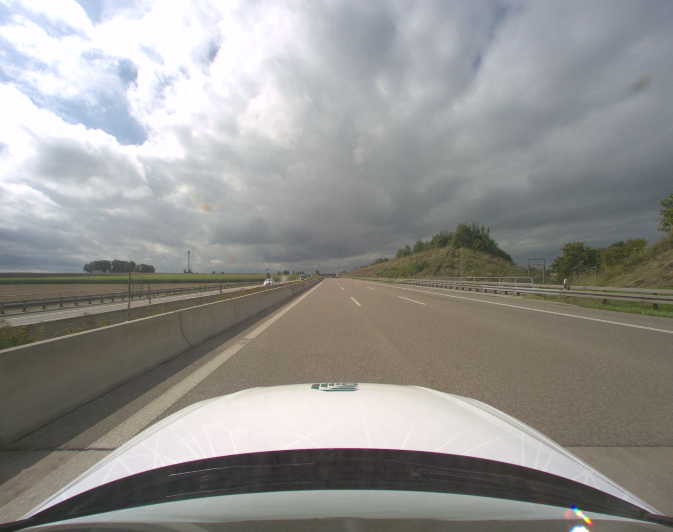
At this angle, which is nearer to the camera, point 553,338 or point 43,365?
point 43,365

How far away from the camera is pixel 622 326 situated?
839 centimetres

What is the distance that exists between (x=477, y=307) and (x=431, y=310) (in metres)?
2.64

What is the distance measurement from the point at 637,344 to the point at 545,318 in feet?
12.3

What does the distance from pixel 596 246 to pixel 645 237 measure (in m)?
42.5

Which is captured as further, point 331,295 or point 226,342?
point 331,295

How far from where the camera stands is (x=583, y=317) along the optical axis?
10.2 metres

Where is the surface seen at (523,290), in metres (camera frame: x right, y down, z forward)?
(11.94, 1.56, 18.57)

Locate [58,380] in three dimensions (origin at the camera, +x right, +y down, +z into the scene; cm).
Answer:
(-324, 132, 324)

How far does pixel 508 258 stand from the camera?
2612 inches

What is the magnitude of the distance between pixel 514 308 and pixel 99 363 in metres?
14.5

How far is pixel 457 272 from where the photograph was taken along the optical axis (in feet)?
173

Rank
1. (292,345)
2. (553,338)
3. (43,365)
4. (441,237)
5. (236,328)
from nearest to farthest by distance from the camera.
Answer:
(43,365), (292,345), (553,338), (236,328), (441,237)

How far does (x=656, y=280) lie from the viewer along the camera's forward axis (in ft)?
50.8

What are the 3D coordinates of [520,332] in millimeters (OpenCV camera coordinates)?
(4853, 1740, 7634)

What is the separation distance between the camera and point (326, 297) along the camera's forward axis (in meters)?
21.1

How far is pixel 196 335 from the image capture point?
645 cm

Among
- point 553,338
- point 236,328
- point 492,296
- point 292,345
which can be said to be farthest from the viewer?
point 492,296

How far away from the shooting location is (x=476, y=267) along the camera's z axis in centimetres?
5452

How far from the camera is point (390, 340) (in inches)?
272

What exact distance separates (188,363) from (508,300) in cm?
1738

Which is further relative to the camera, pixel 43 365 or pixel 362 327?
pixel 362 327

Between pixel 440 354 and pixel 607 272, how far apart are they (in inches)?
823
